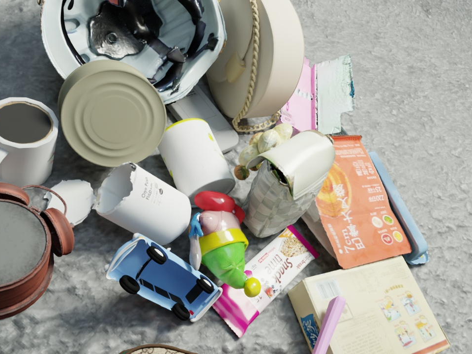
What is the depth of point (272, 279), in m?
0.639
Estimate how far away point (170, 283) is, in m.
0.498
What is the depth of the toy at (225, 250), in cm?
58.5
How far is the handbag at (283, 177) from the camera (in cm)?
65.0
